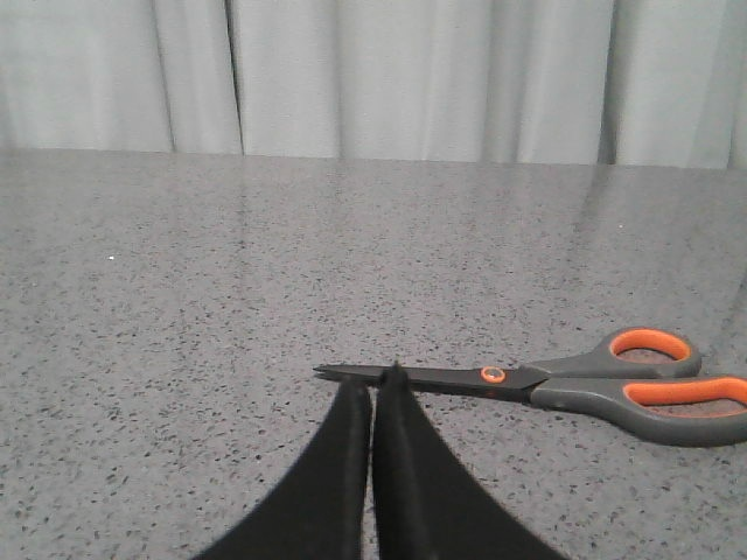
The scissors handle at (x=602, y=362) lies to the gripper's right.
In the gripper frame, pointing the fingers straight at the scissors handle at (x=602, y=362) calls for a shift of 11.1cm right and 7.2cm down.
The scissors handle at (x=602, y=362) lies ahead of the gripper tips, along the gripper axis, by 14.1cm.
